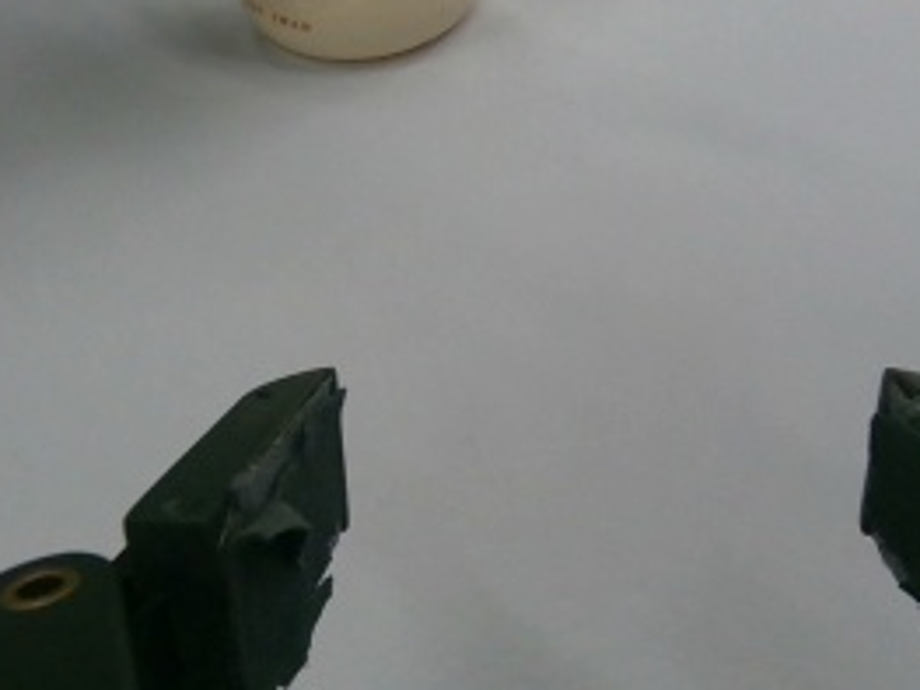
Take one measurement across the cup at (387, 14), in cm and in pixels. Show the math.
Physical span ≈ 8.7 cm
Edge pixels: (250, 14), (466, 14)
Span in the image = 466 - 250 = 216 px
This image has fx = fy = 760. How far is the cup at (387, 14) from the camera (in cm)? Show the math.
Depth = focal length · physical span / span in the image = 760 · 8.7 / 216 = 30.6 cm
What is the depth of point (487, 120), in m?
0.291
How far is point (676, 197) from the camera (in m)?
0.263
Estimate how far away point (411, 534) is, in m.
0.193
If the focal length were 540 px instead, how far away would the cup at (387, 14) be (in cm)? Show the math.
Depth = focal length · physical span / span in the image = 540 · 8.7 / 216 = 21.8 cm
